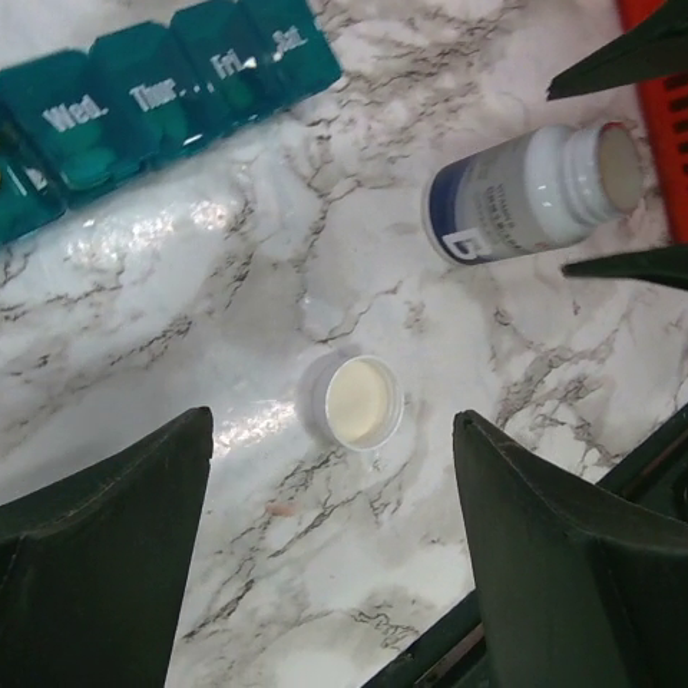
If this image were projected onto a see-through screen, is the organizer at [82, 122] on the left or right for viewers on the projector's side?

left

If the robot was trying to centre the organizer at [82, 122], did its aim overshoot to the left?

no

